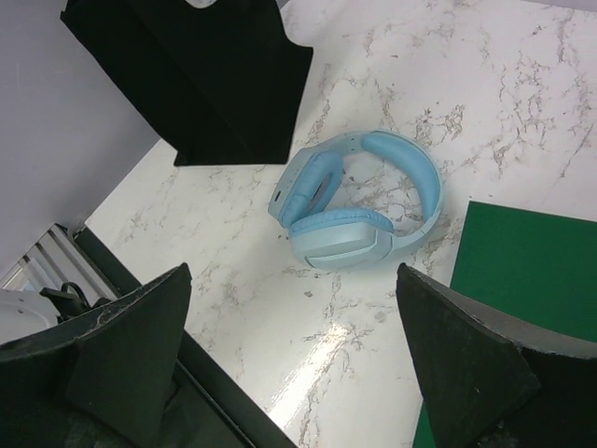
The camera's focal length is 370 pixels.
Input: Should the TCP slide left or right to align with the green board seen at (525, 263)?
Output: right
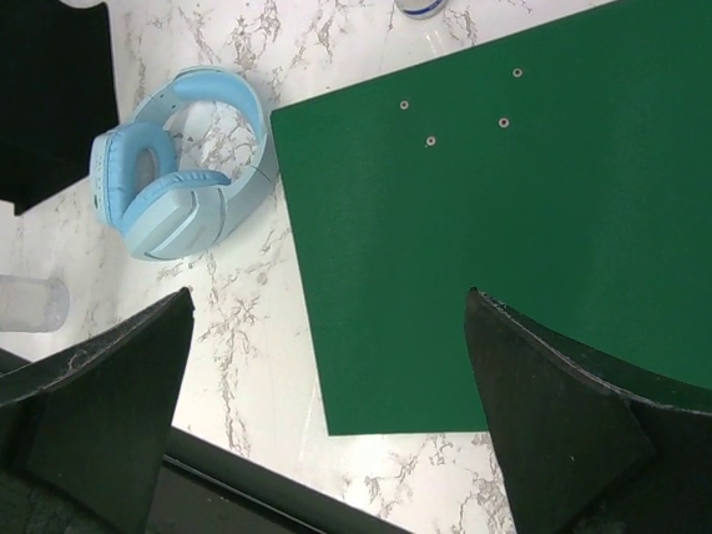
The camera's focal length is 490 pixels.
Input: Should the TCP slide left or right to align with the green board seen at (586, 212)?
Output: right
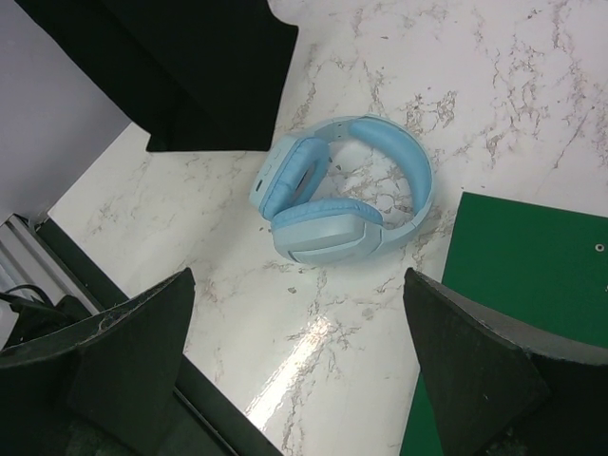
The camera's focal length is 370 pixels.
Input: Should the TCP slide left or right to align with the green board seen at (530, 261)?
Output: right
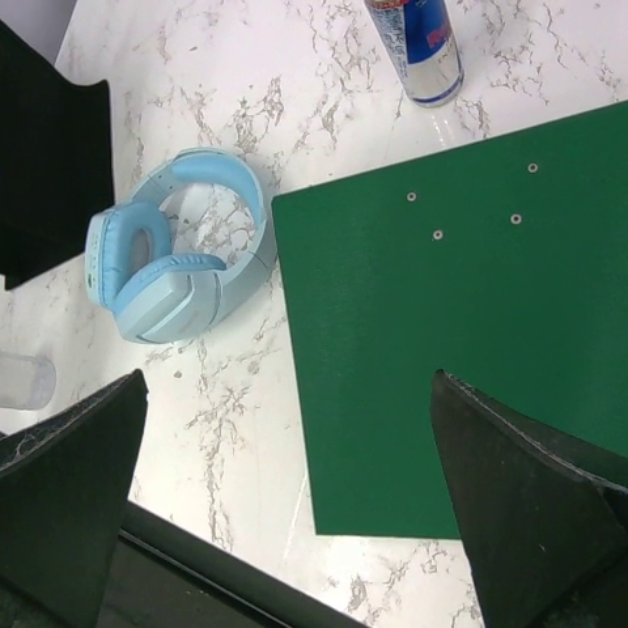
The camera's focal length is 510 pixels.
Input: Should the TCP slide left or right to align with the green board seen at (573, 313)?
Output: right
